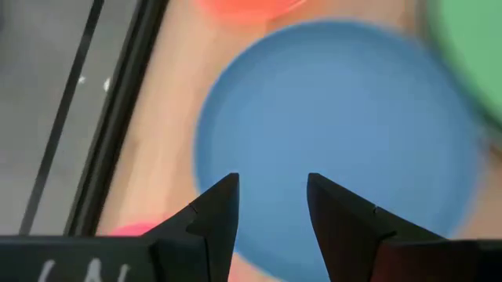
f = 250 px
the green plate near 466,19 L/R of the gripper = right
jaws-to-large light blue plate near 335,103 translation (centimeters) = 6 right; 2 up; 11 forward
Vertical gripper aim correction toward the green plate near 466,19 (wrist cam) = up
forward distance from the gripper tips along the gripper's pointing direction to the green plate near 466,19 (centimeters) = 10
